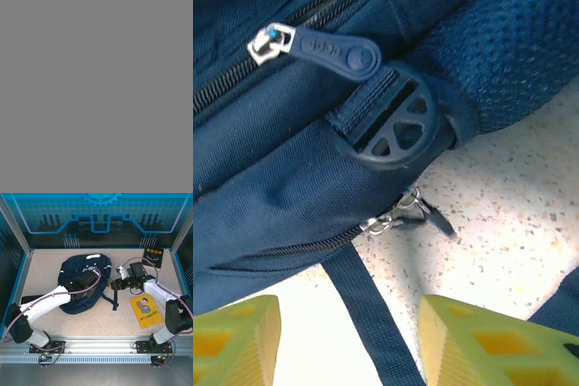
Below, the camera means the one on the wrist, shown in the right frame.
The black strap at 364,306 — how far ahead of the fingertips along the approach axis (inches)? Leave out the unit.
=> 2.9
